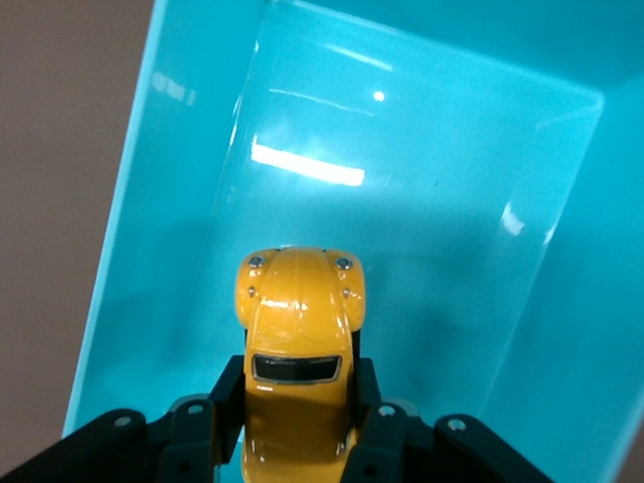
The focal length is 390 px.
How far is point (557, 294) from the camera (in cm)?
23.3
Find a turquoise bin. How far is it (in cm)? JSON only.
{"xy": [455, 143], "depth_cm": 25.2}
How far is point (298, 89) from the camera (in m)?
0.254
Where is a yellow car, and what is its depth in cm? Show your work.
Pixel: (300, 296)
Opposite edges: (245, 365), (353, 365)
Span in pixels = 353 - 245 = 108 px
Physical span ≈ 3.8 cm
Depth = focal length × physical span / span in pixels = 390 × 3.8 / 108 = 13.7 cm
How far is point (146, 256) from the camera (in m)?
0.210
